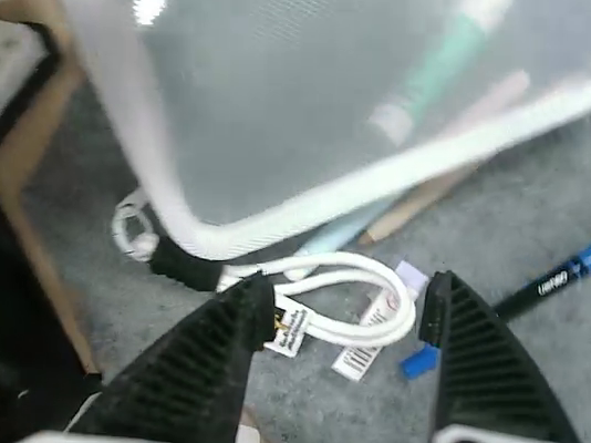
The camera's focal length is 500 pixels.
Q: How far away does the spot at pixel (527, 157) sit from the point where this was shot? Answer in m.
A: 0.23 m
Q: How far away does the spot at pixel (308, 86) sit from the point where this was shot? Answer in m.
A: 0.22 m
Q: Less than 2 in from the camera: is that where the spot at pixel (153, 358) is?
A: No
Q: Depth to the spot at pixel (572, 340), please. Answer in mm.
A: 243 mm
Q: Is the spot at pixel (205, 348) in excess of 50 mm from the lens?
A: Yes
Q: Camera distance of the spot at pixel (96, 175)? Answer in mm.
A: 228 mm
